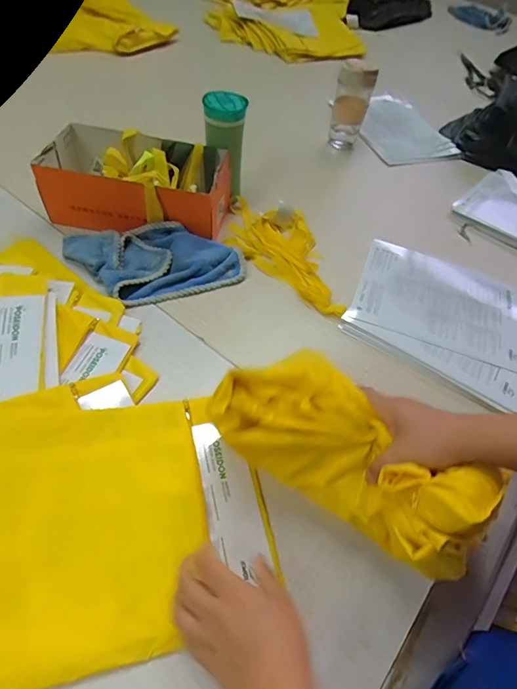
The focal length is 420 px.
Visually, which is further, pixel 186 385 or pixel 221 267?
pixel 221 267

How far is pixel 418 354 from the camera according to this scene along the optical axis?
0.645 m

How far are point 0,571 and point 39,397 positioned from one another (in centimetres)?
18.8

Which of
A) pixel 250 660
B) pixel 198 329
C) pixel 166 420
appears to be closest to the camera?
pixel 250 660

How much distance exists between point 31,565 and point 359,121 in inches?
41.86

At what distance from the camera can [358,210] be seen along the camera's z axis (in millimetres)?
1161

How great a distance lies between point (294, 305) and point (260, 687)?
50.7cm

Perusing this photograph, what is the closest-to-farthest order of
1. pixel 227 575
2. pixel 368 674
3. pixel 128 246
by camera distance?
1. pixel 227 575
2. pixel 368 674
3. pixel 128 246

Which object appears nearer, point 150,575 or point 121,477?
point 150,575

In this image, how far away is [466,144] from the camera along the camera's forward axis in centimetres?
108.9

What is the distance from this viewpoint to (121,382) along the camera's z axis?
0.557 meters

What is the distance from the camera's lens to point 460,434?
375mm

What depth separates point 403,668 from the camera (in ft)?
1.346

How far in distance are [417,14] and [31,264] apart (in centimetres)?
168.5

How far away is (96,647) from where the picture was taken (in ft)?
1.284

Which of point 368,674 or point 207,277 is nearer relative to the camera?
point 368,674

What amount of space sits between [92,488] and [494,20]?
7.328 ft

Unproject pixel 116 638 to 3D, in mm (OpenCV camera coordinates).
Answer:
(-134, 279, 397)

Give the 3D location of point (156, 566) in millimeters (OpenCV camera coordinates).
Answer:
(-105, 229, 433)

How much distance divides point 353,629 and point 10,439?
426mm

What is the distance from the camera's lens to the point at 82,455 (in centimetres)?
48.4

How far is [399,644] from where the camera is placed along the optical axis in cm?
42.1

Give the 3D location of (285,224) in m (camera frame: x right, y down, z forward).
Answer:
(0.054, -0.238, 0.832)
